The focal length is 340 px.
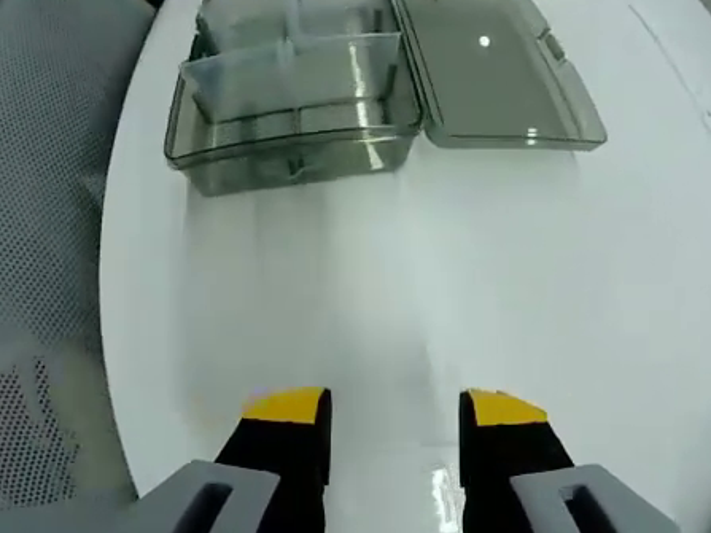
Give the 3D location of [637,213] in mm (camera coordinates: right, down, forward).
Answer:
(195, -33, 172)

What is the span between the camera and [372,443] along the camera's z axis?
15.0cm

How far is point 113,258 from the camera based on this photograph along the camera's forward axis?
6.52 inches

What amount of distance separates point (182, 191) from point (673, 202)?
0.353 metres

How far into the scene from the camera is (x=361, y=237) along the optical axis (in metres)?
0.169

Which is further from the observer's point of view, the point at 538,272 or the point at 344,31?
the point at 344,31

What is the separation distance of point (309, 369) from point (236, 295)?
0.052m

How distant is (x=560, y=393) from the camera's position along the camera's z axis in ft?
0.500

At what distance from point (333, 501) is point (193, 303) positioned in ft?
0.409

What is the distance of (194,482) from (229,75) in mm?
170

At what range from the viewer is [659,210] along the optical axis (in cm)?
17.3

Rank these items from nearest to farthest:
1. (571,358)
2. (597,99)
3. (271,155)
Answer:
1. (271,155)
2. (571,358)
3. (597,99)

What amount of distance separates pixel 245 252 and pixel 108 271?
9.4 cm

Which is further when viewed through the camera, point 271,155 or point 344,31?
point 344,31

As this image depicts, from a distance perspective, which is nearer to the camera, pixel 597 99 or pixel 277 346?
pixel 277 346

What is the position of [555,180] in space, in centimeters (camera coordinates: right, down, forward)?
(12.3, -5.2, 17.6)

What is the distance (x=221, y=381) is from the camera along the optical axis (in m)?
0.155

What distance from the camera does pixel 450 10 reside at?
171 millimetres

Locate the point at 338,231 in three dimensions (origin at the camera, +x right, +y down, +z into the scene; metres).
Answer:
(-0.009, -0.018, 0.170)

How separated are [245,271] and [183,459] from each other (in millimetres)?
112

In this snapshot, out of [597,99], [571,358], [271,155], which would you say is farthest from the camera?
[597,99]

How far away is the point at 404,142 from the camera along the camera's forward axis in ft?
0.458

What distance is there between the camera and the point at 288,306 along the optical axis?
162 mm
